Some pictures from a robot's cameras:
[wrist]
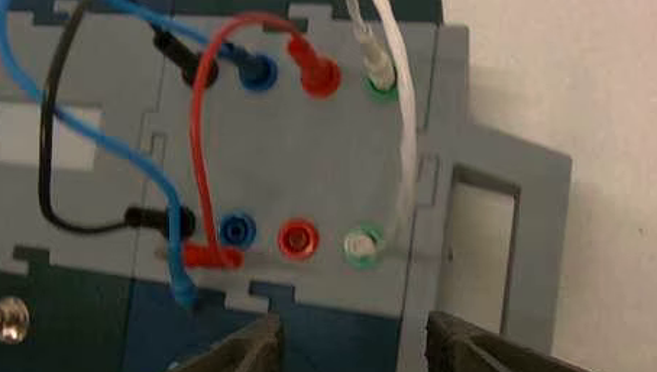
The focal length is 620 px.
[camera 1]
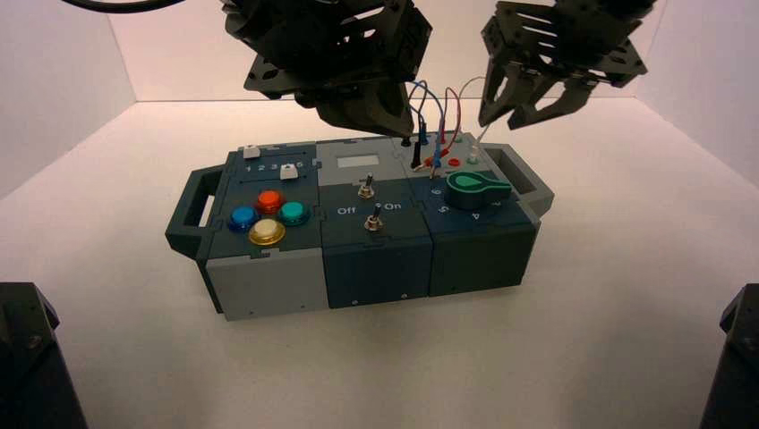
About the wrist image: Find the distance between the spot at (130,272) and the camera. I'd estimate 0.225 m.
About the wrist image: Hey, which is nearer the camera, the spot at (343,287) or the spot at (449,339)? I'd say the spot at (449,339).
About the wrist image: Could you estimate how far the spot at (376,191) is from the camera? 0.208 m from the camera.
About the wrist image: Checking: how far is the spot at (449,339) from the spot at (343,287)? approx 0.088 m
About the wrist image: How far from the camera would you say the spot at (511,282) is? Roughly 0.194 m from the viewpoint.
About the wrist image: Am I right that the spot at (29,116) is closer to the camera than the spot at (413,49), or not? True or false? false
